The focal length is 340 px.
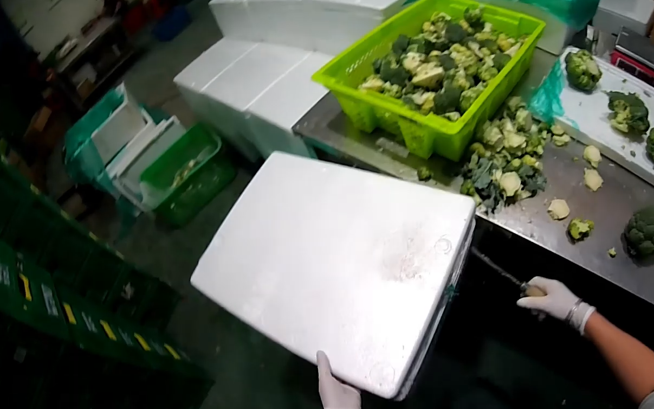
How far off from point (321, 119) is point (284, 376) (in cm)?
113.4

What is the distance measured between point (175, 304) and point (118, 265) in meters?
0.456

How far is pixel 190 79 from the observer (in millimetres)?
1687

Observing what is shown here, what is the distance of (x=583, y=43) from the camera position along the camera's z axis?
0.959 m

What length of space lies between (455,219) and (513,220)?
5.86 inches

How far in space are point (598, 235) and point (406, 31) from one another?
0.819 meters

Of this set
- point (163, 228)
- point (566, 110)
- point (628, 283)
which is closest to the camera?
point (628, 283)

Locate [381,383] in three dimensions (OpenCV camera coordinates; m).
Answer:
(0.077, 0.285, 0.474)

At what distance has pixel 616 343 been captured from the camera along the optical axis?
0.304 metres

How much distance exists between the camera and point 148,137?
1.994 m

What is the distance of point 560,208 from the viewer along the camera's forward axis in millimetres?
597

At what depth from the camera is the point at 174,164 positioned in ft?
7.323

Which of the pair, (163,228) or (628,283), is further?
(163,228)

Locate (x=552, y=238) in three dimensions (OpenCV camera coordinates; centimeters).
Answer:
(46.5, 7.1, 57.8)

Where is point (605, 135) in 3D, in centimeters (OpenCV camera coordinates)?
(71.9, -18.9, 63.9)

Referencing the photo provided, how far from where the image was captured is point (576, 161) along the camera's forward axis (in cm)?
65.7

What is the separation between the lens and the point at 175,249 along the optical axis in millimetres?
1963

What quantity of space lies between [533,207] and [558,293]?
0.798 feet

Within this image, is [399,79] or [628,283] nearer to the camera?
[628,283]

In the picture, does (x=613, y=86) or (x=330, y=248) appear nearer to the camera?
(x=330, y=248)

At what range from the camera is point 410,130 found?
27.98 inches

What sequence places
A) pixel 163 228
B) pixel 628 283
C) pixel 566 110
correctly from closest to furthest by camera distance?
pixel 628 283 < pixel 566 110 < pixel 163 228

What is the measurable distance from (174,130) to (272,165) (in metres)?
1.542
